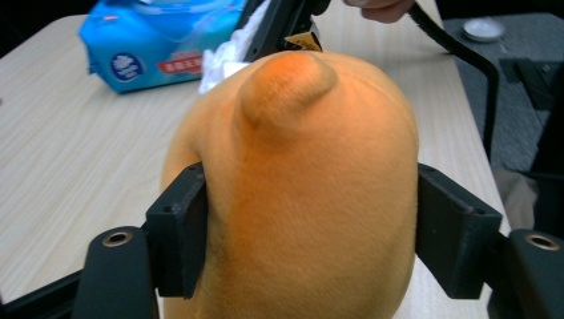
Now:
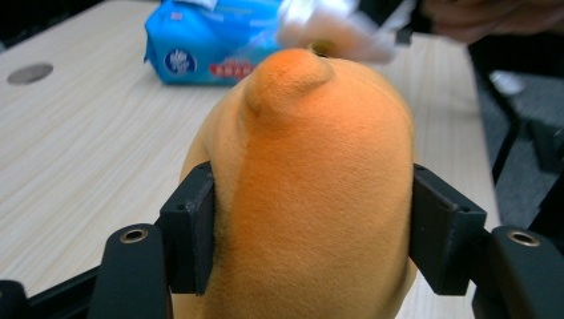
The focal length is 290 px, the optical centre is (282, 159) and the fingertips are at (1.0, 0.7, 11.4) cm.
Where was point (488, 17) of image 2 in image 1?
out of view
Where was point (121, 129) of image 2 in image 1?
[78, 149]
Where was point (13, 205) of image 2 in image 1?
out of view
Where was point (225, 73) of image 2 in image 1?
[177, 69]
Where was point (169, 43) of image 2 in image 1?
[110, 49]
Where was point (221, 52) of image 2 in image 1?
[166, 47]
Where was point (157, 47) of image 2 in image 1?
[98, 56]
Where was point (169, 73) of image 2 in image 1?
[119, 82]
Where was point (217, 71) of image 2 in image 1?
[168, 68]
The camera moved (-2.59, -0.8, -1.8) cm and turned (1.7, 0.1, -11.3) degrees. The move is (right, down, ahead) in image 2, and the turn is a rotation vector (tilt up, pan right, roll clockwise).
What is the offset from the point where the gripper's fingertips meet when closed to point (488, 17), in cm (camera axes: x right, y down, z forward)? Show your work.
Same point in image 1: out of view, so can't triangulate
Depth ≈ 17.8 cm
Right of the camera ≈ 12.9 cm
Down from the camera ≈ -8.8 cm
From the fingertips = (right, down, depth) − fingertips = (12.9, -8.8, 17.8) − (1.0, 0.7, 11.4) = (11.9, -9.5, 6.4) cm
Between the fingers? no
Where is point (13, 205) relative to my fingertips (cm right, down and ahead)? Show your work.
Same point in image 1: out of view, so can't triangulate
Depth ≈ 22.6 cm
Right of the camera = (x − centre x) × depth / focal length = (13 − 282) × 22.6 / 290 = -21.0 cm
Down from the camera = (y − centre y) × depth / focal length = (205 − 159) × 22.6 / 290 = 3.6 cm
From the fingertips = (right, down, depth) − fingertips = (-21.0, 3.6, 22.6) − (1.0, 0.7, 11.4) = (-22.0, 2.9, 11.2) cm
Between the fingers? no
